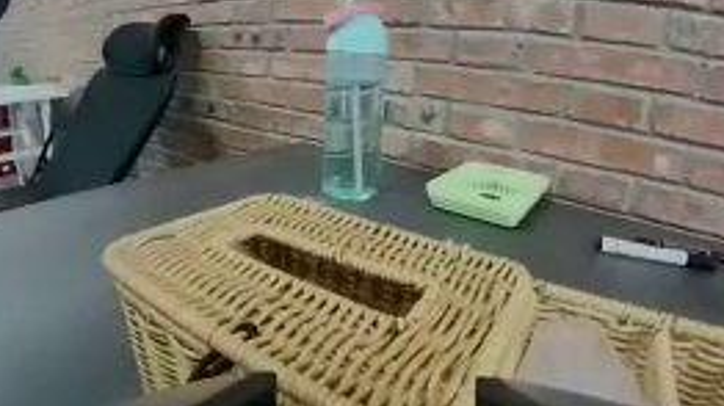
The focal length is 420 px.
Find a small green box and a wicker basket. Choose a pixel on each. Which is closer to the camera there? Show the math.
Small green box: pixel (484, 191), depth ≈ 52.4 cm
Wicker basket: pixel (374, 324), depth ≈ 15.7 cm
Compare the depths: 15.7 < 52.4
Closer: wicker basket
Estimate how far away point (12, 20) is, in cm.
215.6
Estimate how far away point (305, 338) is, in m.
0.145
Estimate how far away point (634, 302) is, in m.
0.346
